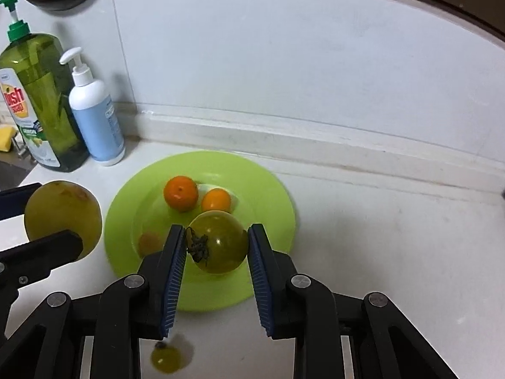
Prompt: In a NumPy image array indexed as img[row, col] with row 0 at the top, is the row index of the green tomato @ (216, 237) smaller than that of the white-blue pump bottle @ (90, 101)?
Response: no

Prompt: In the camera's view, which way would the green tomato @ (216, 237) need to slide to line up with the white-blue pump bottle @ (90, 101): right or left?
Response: left

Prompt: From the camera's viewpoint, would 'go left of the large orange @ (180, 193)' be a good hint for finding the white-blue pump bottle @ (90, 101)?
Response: yes

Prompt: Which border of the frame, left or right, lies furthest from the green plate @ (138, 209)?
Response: right

